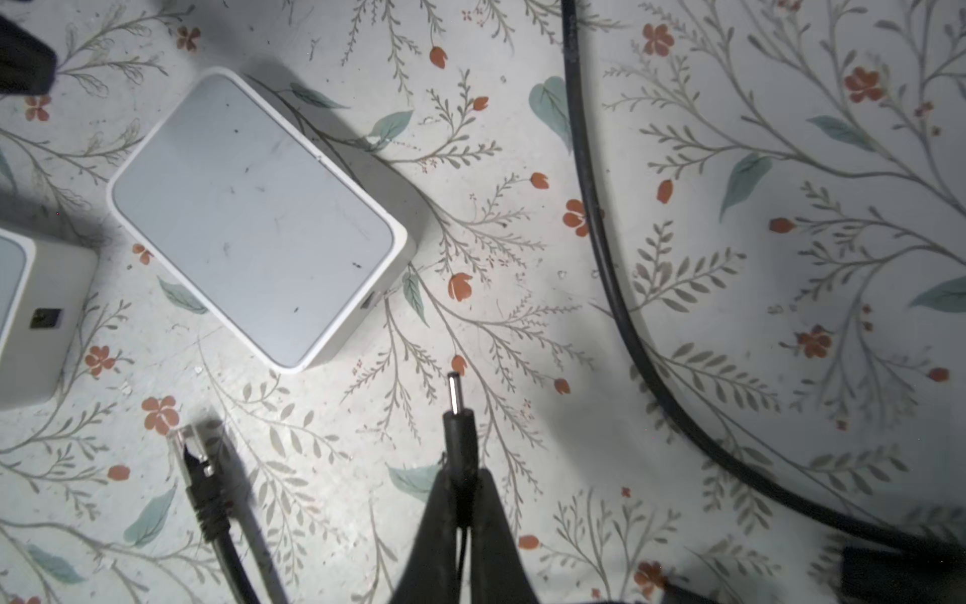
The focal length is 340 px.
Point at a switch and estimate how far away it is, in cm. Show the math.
Position in the image: (256, 220)
Edges: (195, 295), (323, 152)
Size in pixels = sqrt((323 - 195)^2 + (295 - 152)^2) = 192 px
True size ≈ 7.1 cm
Distance from the camera = focal length * true size / size in pixels = 340 * 7.1 / 192 = 12.6 cm
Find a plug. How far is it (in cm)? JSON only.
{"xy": [459, 439], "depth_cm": 8.4}
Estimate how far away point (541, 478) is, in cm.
14.2
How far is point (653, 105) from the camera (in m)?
0.149
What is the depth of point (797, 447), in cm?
13.9
